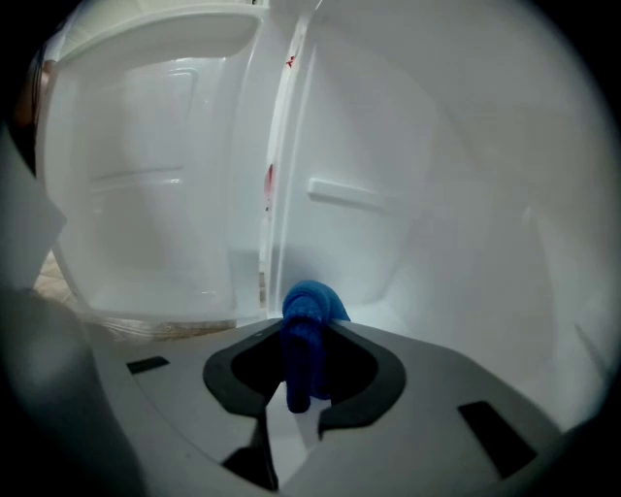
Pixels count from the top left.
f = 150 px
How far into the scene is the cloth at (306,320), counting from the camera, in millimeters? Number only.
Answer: 80
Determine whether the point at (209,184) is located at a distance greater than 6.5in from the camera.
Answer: nope
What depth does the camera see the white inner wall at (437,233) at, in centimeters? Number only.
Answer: 12.1
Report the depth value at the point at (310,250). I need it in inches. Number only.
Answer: 5.1
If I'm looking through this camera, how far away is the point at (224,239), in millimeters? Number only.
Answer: 127
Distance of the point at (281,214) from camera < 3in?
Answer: nope
